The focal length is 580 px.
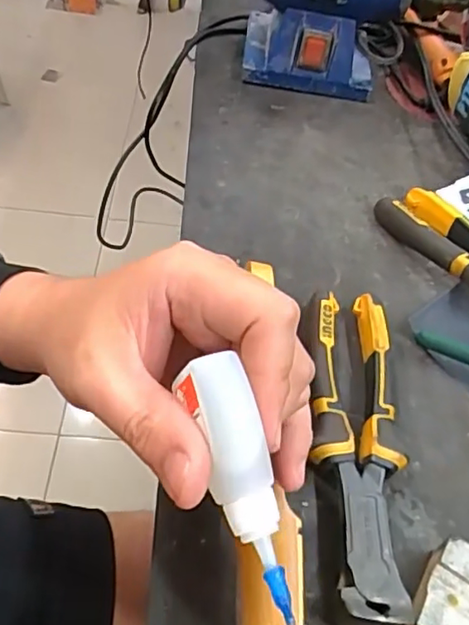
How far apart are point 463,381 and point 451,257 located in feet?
0.31

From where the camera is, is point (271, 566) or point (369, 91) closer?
point (271, 566)

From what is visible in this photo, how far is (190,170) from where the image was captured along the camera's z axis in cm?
52.1

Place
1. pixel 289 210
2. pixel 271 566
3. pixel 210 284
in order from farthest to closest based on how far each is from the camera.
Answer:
pixel 289 210, pixel 210 284, pixel 271 566

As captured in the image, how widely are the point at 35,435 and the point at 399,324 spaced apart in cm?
91.4

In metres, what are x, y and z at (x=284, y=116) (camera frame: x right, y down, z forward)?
(0.050, -0.198, 0.576)

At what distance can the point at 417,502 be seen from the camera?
349 millimetres

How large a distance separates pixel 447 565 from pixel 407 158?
15.13 inches

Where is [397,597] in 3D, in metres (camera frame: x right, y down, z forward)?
(0.081, 0.141, 0.298)

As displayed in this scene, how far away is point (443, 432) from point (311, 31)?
0.40m

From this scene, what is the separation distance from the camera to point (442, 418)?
0.39 metres

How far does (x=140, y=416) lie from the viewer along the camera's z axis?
209 millimetres

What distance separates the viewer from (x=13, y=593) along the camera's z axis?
445 millimetres

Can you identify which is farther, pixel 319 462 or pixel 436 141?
pixel 436 141

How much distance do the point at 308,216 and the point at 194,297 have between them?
0.29m

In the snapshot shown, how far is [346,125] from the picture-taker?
1.905 feet

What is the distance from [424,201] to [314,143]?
12.1 centimetres

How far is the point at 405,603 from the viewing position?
296 millimetres

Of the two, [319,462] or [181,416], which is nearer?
[181,416]

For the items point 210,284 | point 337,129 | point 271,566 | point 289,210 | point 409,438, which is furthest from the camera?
point 337,129

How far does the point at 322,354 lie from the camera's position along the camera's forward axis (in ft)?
1.24

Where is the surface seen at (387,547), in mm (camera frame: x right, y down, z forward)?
(80, 123, 313)

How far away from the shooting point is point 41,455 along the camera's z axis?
3.780 ft
